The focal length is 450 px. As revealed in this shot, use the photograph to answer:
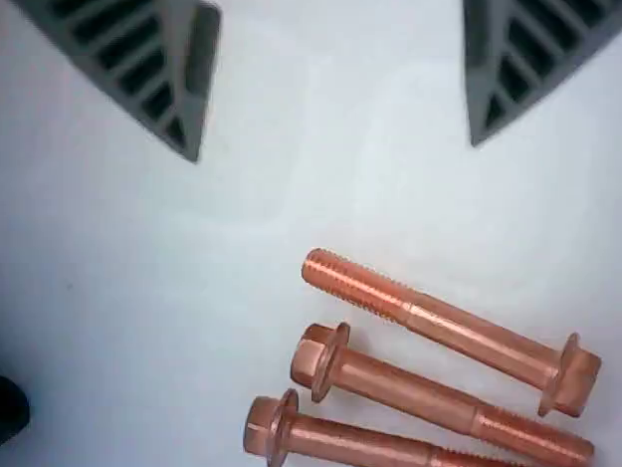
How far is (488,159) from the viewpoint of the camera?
20.6 centimetres

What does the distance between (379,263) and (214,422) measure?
0.338ft

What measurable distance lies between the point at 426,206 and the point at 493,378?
87 mm

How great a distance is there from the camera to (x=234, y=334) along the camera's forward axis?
0.202m

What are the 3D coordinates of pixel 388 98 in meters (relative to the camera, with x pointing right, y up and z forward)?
(0.035, 0.061, 0.202)

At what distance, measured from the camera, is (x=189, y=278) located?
200 mm

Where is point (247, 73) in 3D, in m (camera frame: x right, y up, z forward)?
(-0.028, 0.070, 0.197)

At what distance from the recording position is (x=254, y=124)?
0.198m

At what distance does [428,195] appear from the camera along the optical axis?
0.205m

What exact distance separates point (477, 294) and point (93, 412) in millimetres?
180

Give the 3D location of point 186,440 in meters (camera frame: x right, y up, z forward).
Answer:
(-0.056, -0.092, 0.202)

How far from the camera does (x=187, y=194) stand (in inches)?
7.79

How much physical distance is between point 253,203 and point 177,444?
113 millimetres

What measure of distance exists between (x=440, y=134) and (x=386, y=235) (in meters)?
0.052

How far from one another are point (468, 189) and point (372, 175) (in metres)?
0.045

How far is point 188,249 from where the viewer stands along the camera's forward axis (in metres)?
0.199

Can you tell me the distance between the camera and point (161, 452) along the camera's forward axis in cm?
20.1

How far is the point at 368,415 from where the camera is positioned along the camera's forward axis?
8.19 inches
